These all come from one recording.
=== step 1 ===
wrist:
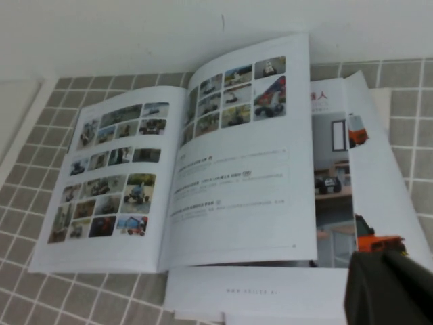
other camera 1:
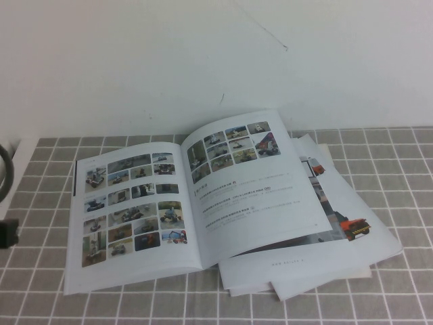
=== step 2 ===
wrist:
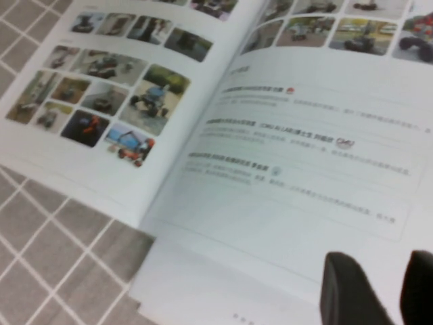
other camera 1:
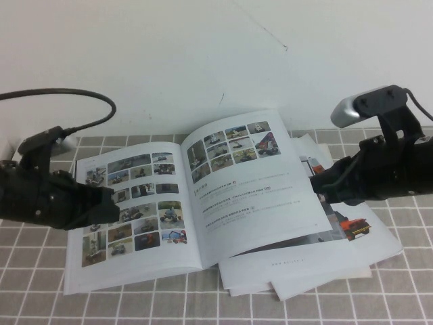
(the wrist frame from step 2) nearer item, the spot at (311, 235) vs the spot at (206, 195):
the spot at (311, 235)
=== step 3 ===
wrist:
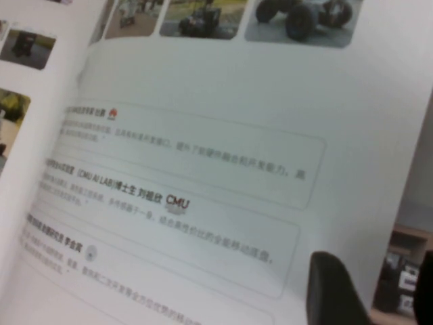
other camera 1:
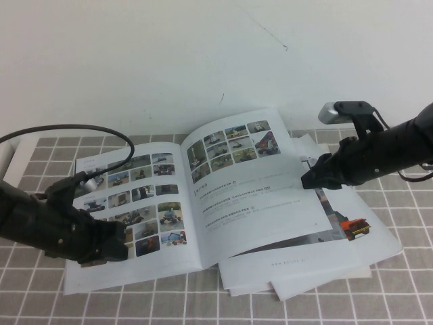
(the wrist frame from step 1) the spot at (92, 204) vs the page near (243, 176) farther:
the spot at (92, 204)
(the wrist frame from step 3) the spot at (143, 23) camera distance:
19 cm
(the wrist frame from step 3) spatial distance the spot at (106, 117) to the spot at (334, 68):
10 cm
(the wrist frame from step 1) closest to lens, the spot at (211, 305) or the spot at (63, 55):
the spot at (211, 305)
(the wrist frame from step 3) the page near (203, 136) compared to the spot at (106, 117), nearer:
the page near (203, 136)
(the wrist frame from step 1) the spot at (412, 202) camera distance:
42 cm
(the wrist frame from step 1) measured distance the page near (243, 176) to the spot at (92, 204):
23 cm
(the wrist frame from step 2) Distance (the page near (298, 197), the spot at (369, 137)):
6 cm
